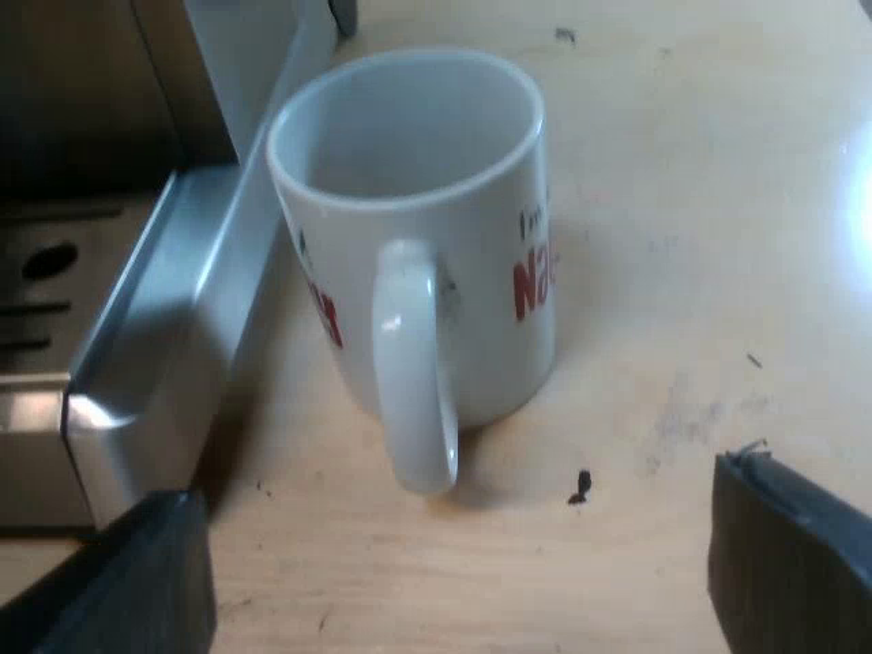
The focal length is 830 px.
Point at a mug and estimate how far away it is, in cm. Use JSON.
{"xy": [421, 233], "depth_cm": 22.2}
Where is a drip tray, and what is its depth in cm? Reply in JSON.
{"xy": [138, 341], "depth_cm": 25.3}
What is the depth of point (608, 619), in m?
0.23
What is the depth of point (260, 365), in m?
0.32
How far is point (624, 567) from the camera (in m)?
0.24
